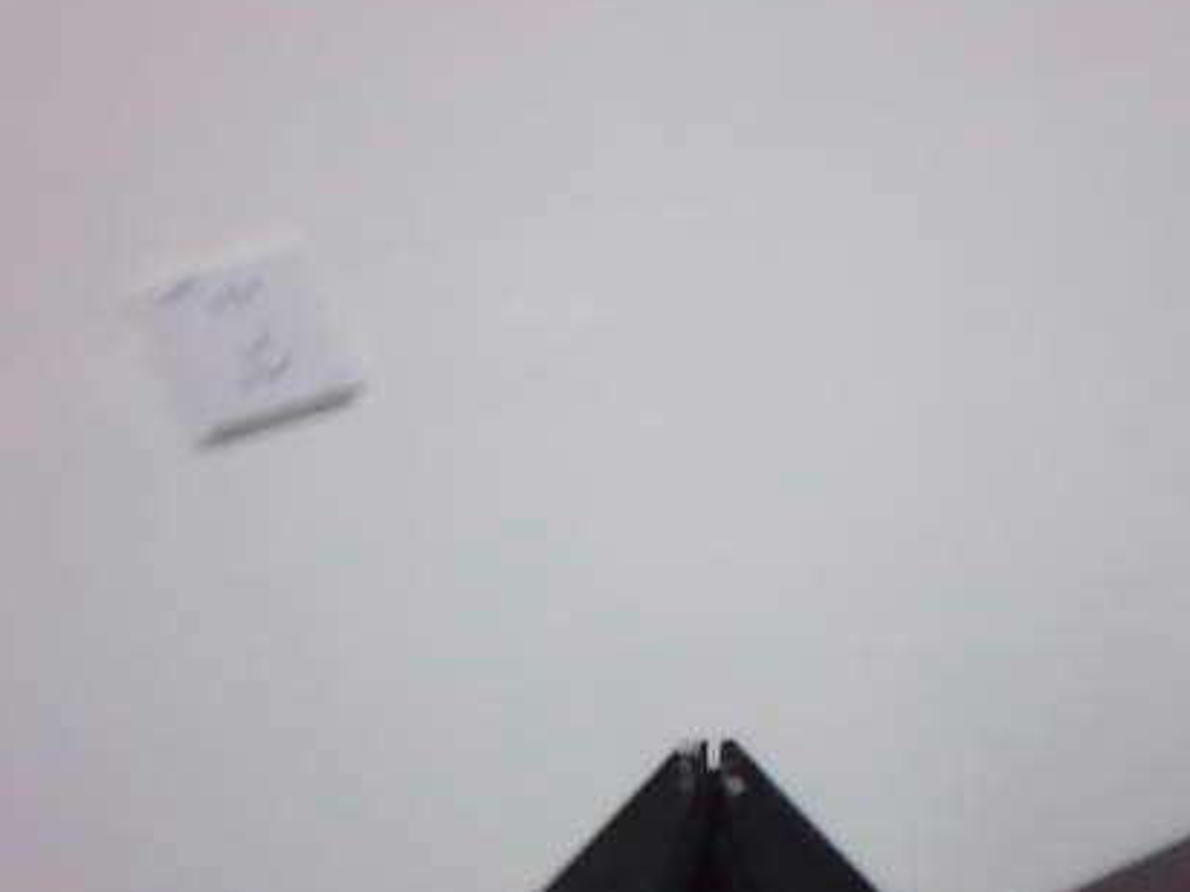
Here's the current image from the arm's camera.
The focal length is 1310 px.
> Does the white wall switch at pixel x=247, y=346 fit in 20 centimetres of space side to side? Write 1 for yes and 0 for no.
1
